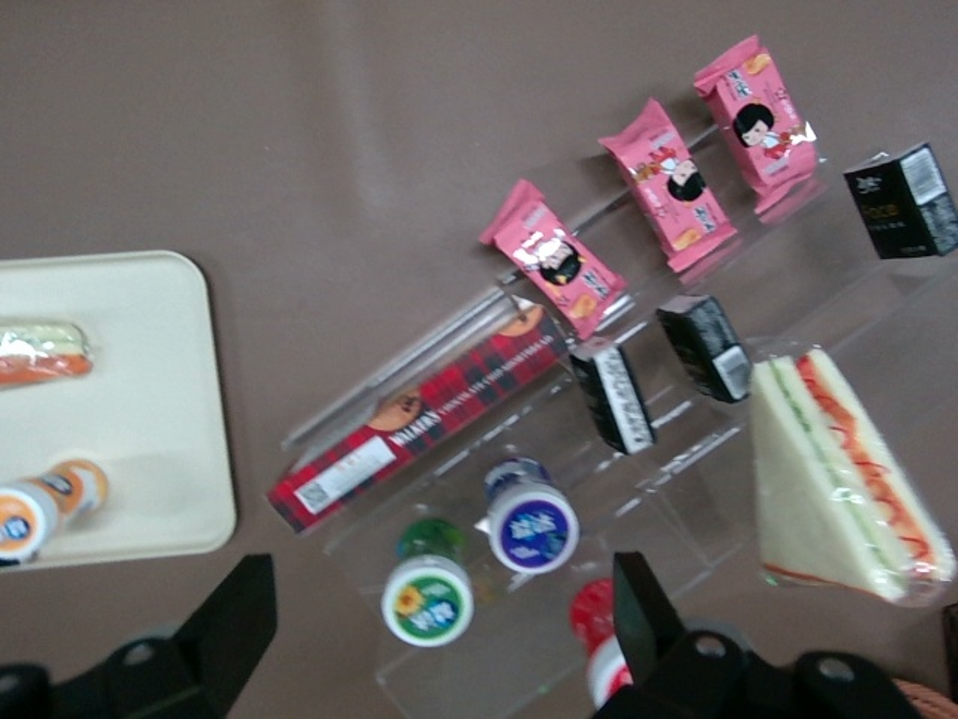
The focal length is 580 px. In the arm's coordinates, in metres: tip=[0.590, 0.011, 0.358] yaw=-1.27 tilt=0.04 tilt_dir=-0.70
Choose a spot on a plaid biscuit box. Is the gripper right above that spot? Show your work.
Plaid biscuit box: pixel (425, 417)
Where the gripper would land: (460, 398)
Offset right in the picture: about -0.025 m
Offset up in the picture: about -0.012 m
Picture right, in the arm's axes = (cos(yaw), sin(yaw)) = (cos(-1.27), sin(-1.27)) = (0.296, -0.955)
Picture up, in the arm's axes = (-sin(yaw), cos(yaw)) = (0.955, 0.296)
Move = offset right * picture right + offset up * picture up = -0.025 * (0.296, -0.955) + (-0.012) * (0.955, 0.296) = (-0.019, 0.020) m
Target = tip + move = (0.590, 0.011) + (-0.019, 0.020) = (0.571, 0.031) m
Length of the move = sqrt((-0.019)^2 + 0.020^2) = 0.028 m
Lined up (within 0.02 m)? 0.028 >= 0.02, so no
